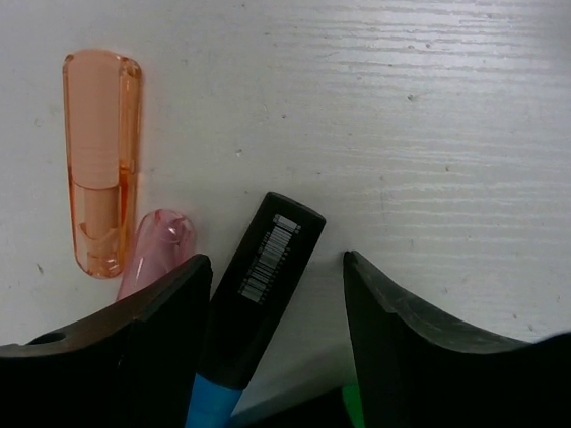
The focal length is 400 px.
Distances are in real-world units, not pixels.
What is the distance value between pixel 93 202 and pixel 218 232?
0.047 meters

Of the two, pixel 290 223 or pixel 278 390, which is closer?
pixel 290 223

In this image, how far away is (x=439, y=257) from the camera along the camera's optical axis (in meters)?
0.144

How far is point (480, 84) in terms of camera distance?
0.132 metres

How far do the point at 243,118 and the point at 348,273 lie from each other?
0.218ft

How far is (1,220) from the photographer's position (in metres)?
0.166

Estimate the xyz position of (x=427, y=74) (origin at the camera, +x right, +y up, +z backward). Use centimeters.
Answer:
(4.8, 4.7, -13.4)

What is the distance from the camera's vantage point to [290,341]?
15.8 cm

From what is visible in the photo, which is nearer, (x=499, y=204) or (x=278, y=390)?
(x=499, y=204)

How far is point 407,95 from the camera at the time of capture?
13.6cm

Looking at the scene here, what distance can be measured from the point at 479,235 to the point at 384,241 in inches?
1.30

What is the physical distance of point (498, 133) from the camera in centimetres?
13.4

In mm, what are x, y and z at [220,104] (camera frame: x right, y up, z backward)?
(-24, 40, -145)

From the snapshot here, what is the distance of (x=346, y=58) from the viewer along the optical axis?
0.137 metres

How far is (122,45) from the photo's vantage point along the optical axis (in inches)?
5.77

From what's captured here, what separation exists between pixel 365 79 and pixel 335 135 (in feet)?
0.071

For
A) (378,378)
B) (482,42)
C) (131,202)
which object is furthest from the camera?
(131,202)

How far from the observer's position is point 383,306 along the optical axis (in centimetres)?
9.2

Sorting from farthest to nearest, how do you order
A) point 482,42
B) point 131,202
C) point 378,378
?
point 131,202 > point 482,42 > point 378,378

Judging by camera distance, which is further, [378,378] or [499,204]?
[499,204]

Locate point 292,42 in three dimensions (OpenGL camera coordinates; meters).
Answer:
(0.002, 0.060, -0.138)

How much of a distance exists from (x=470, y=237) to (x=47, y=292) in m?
0.170
